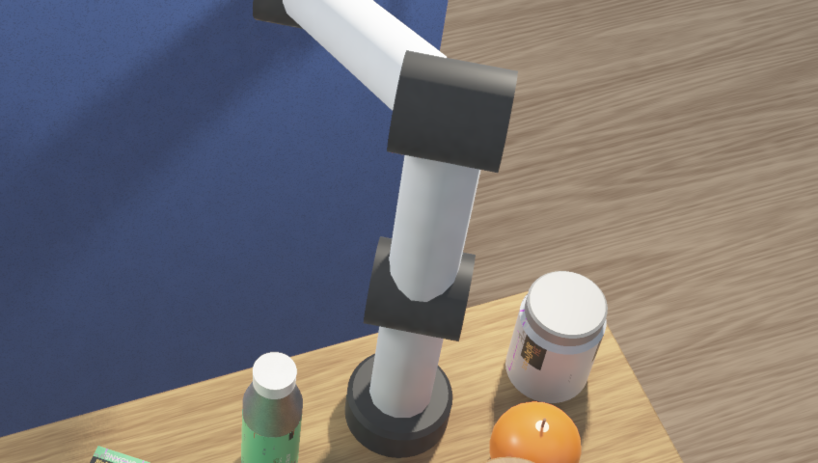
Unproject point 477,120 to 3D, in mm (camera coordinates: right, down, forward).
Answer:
(40, -64, 877)

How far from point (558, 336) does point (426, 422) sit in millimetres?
119

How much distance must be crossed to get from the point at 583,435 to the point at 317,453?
209mm

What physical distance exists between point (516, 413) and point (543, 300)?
8.8cm

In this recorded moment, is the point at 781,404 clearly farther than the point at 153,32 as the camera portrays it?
Yes

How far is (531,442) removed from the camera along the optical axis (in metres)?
1.121

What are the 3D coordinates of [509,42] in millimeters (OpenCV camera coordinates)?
(152, -284, 2304)

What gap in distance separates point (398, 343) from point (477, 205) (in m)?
1.041

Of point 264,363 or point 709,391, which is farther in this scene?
point 709,391

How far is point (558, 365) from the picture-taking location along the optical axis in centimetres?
116.4

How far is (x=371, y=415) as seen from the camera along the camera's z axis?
1152 mm

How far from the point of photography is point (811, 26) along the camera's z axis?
7.853 feet

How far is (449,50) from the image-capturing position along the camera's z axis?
7.486 ft

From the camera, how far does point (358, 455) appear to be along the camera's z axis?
116.9cm

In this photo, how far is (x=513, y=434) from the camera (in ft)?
3.699

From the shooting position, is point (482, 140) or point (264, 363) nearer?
point (482, 140)

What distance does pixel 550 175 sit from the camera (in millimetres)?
2154
